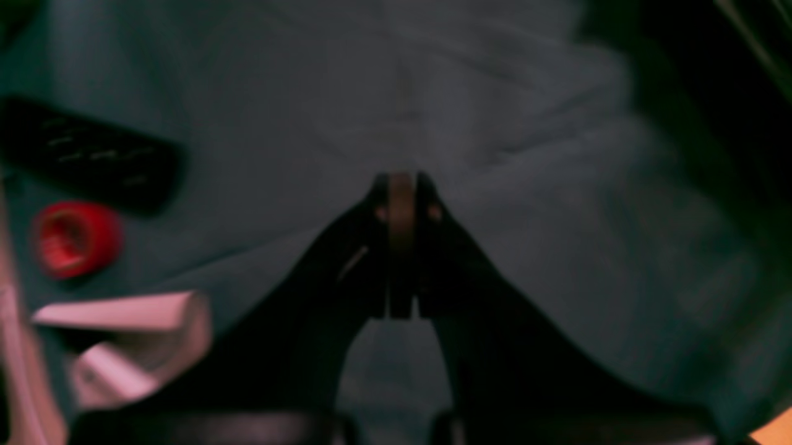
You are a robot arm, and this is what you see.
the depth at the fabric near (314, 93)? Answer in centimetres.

Somewhere near 18.9 centimetres.

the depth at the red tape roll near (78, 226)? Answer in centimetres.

Somewhere near 20.5 centimetres.

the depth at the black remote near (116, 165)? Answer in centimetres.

Somewhere near 19.4 centimetres.

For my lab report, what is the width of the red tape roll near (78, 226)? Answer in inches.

I'd estimate 2.1 inches.

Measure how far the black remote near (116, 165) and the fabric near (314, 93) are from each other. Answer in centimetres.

~12.4 centimetres

